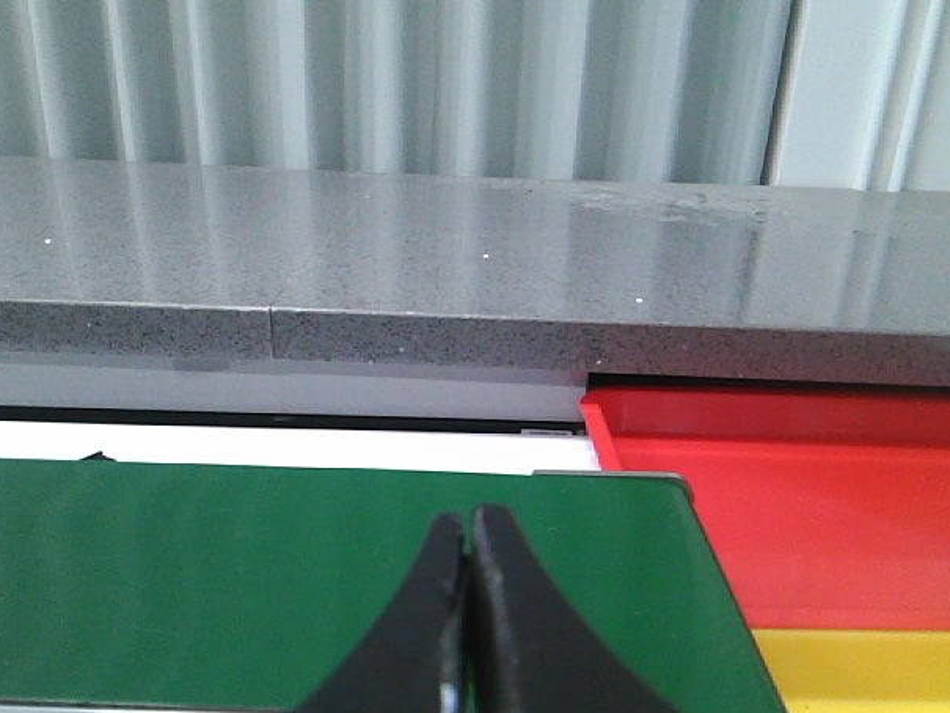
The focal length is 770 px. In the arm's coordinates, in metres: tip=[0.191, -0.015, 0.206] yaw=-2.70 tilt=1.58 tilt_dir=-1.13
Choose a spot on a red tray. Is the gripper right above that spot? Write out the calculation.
Red tray: at (817, 503)
Going straight down, the gripper lands: below the picture
Gap right in the picture: about 0.219 m
Gap up in the picture: about 0.331 m
Picture right, in the arm's axes = (cos(yaw), sin(yaw)) = (cos(-2.70), sin(-2.70)) = (-0.904, -0.427)
Picture up, in the arm's axes = (-sin(yaw), cos(yaw)) = (0.427, -0.904)
Move = gap right * picture right + gap up * picture up = 0.219 * (-0.904, -0.427) + 0.331 * (0.427, -0.904) = (-0.057, -0.393) m
Target = tip + move = (0.191, -0.015) + (-0.057, -0.393) = (0.134, -0.408) m
Length of the move = sqrt((-0.057)^2 + (-0.393)^2) = 0.397 m
Lined up (within 0.02 m)? 0.397 >= 0.02, so no
